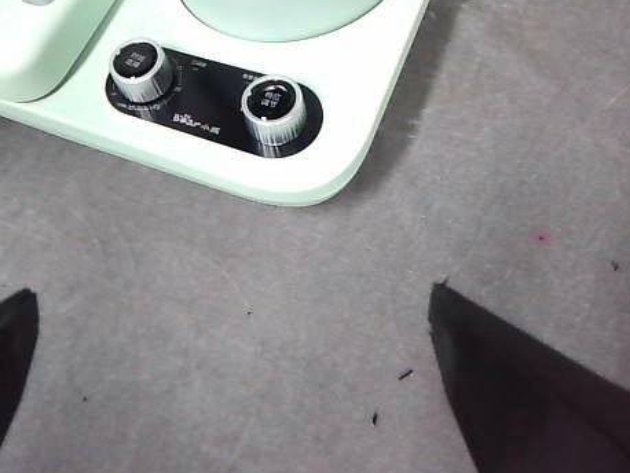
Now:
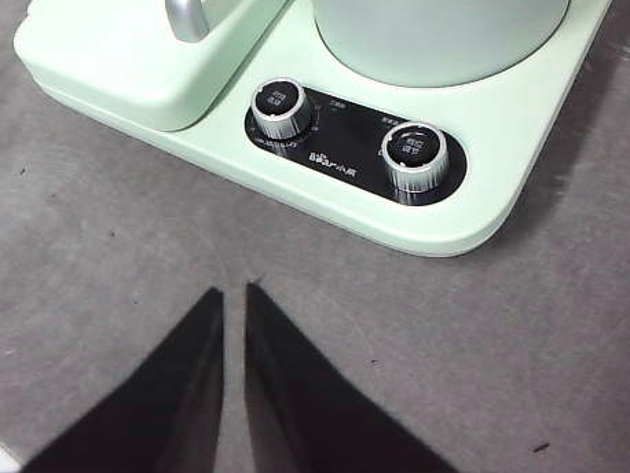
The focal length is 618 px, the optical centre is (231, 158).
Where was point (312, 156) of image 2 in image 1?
[176, 117]
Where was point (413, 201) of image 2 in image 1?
[276, 154]
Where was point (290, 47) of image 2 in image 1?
[148, 6]
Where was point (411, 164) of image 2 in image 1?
[271, 117]
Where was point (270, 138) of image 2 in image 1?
[132, 102]
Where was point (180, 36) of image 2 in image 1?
out of view
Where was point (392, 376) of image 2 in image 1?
[268, 325]
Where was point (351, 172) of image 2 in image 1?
[215, 130]
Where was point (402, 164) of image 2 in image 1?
[262, 118]
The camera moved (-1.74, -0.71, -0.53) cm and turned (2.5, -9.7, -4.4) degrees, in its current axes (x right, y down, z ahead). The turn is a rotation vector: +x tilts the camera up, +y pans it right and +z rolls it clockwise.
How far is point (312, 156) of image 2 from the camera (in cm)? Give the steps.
In image 1: (176, 117)
Lens distortion: small
Without the rotation = (176, 117) rotated by (-2.5, 9.7, 4.4) degrees = (283, 144)
Shift in x = 283 - 312 = -29 px
Pixels from centre = 283 - 231 = 52 px
Depth = (focal length * move right - pixels from centre * move ahead) / shift = (618 * (-1.74) - 52 * (-0.53)) / (-29) = (-1075.32 - (-27.56)) / (-29) = -1047.76 / (-29) = 36.1 cm
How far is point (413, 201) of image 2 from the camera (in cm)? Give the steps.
In image 1: (276, 154)
Lens distortion: small
Without the rotation = (276, 154) rotated by (-2.5, 9.7, 4.4) degrees = (383, 189)
Shift in x = 383 - 413 = -30 px
Pixels from centre = 383 - 231 = 152 px
Depth = (focal length * move right - pixels from centre * move ahead) / shift = (618 * (-1.74) - 152 * (-0.53)) / (-30) = (-1075.32 - (-80.56)) / (-30) = -994.76 / (-30) = 33.2 cm
